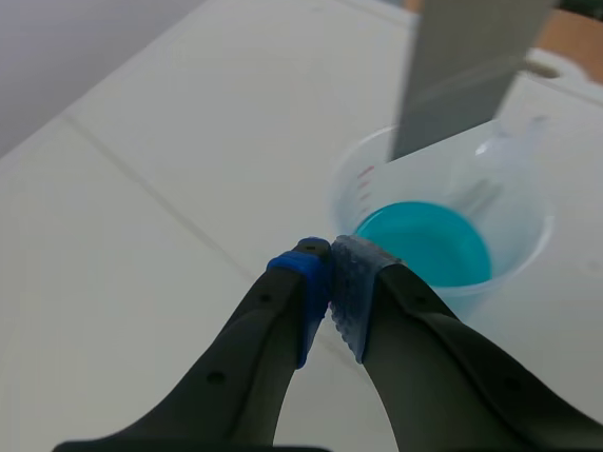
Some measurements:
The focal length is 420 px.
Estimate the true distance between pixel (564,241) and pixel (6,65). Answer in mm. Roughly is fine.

536

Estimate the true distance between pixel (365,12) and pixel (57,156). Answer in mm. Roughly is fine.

317

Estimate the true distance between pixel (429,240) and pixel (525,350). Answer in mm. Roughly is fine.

81

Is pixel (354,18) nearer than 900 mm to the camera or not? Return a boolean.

True

